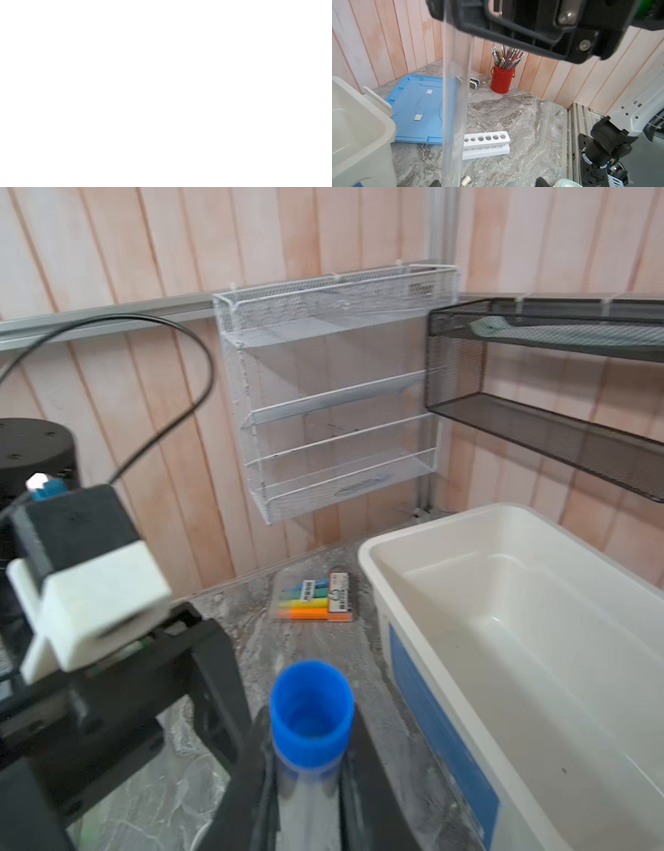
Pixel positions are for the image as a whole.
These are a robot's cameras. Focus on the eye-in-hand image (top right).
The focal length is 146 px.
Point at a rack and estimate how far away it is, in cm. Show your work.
Location: (486, 143)
Endpoints: (484, 132), (486, 156)
Size in the image = √((486 - 484)² + (156 - 132)²) = 24 px
True size ≈ 6.5 cm
Depth = focal length · true size / size in the image = 146 · 6.5 / 24 = 39.5 cm
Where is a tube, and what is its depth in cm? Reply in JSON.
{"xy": [456, 104], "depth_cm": 8.4}
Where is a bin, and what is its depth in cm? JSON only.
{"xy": [380, 113], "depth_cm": 24.7}
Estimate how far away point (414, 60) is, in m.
0.692
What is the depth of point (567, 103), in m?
0.742
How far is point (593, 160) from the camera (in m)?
0.431
